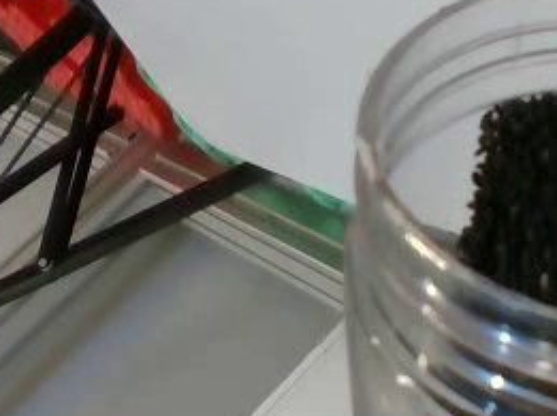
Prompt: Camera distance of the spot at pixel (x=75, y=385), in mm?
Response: 1029 millimetres, roughly.

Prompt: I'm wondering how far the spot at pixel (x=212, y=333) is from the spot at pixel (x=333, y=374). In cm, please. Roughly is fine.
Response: It's about 14 centimetres.

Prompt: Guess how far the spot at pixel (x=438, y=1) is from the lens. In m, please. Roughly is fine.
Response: Approximately 0.44 metres.

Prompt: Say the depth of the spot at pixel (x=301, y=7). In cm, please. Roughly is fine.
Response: The depth is 53 centimetres.

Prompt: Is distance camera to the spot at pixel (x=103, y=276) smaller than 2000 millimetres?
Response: Yep

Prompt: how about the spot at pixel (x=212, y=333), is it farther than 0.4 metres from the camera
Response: Yep

